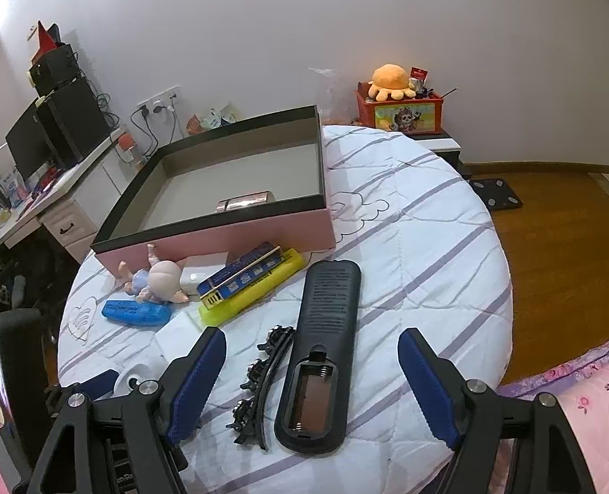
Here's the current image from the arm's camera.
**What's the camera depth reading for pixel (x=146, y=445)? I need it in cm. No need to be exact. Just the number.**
5

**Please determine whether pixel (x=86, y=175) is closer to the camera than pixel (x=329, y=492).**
no

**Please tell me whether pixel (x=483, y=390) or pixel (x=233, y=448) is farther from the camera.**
pixel (x=233, y=448)

